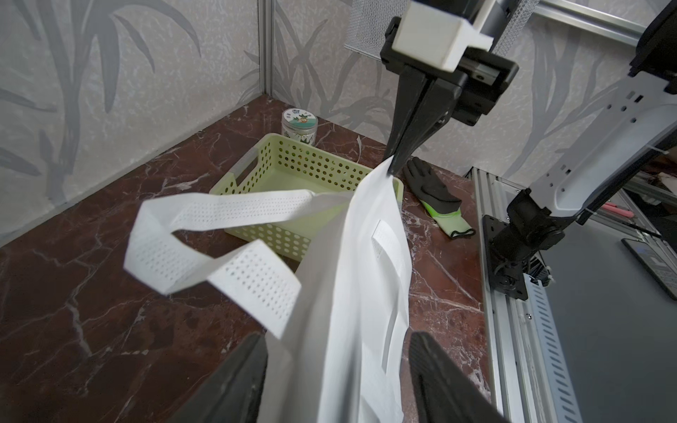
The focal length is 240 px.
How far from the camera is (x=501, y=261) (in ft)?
1.61

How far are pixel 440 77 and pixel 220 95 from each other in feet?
2.17

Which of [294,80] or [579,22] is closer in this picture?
[579,22]

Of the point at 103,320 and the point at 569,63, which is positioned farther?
the point at 569,63

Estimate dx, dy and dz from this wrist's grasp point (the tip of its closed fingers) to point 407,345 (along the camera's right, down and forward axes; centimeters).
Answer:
(10.6, 14.1, 26.3)

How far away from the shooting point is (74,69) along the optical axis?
36.7 cm

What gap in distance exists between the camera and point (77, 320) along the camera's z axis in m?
0.29

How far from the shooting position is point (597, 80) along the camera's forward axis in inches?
21.09

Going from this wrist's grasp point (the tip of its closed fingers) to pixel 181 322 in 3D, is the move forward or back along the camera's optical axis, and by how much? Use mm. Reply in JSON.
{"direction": "forward", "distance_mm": 221}

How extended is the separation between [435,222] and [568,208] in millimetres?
224

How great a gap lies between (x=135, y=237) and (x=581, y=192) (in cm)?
54.5

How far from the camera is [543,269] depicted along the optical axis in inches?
20.23

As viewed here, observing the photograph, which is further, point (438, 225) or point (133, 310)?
point (438, 225)

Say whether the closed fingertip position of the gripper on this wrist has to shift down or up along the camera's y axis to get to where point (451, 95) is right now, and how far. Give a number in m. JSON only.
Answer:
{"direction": "up", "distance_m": 0.132}

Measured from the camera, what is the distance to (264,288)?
0.10 m

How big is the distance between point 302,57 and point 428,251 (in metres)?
0.65

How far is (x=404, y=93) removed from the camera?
194mm

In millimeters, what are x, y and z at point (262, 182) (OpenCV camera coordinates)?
(-159, -56, 507)

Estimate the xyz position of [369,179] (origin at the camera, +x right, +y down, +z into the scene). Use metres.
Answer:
(0.025, -0.022, 0.184)

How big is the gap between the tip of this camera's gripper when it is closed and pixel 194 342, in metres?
0.30

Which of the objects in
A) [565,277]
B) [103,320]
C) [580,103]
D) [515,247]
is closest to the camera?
[103,320]

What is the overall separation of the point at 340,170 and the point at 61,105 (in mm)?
462

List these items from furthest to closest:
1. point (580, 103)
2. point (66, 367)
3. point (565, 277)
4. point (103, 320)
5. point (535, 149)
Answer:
point (535, 149) > point (580, 103) > point (565, 277) > point (103, 320) > point (66, 367)

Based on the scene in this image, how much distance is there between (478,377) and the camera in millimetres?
350

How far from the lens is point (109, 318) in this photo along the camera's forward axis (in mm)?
302

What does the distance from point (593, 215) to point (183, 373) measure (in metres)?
1.04

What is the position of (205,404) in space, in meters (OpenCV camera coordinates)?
(-0.034, 0.047, 0.061)
